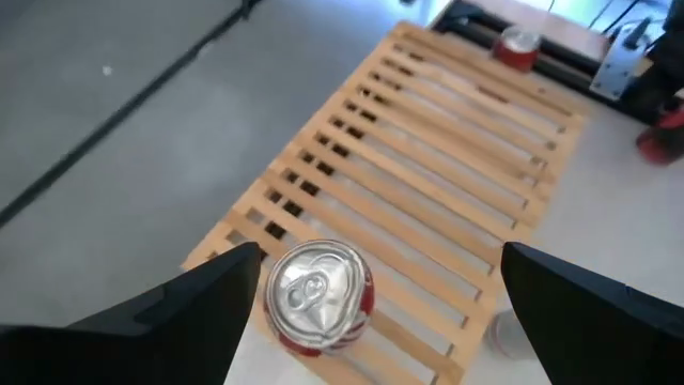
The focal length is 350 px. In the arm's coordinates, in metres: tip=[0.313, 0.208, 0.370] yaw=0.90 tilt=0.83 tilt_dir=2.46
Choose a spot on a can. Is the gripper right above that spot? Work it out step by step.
Can: pixel (319, 290)
Going straight down, the gripper lands at: (364, 303)
Offset right in the image ≈ -0.024 m
Offset up in the image ≈ 0.006 m
Image right, in the arm's axes = (cos(yaw), sin(yaw)) = (cos(0.90), sin(0.90)) = (0.622, 0.783)
Image up, in the arm's axes = (-sin(yaw), cos(yaw)) = (-0.783, 0.622)
Move = offset right × image right + offset up × image up = -0.024 × (0.622, 0.783) + 0.006 × (-0.783, 0.622) = (-0.020, -0.015) m
Target = tip + move = (0.313, 0.208) + (-0.020, -0.015) = (0.293, 0.193) m
Length of the move = √((-0.020)² + (-0.015)²) = 0.025 m
Lined up (within 0.02 m)? 0.025 ≥ 0.02, so no
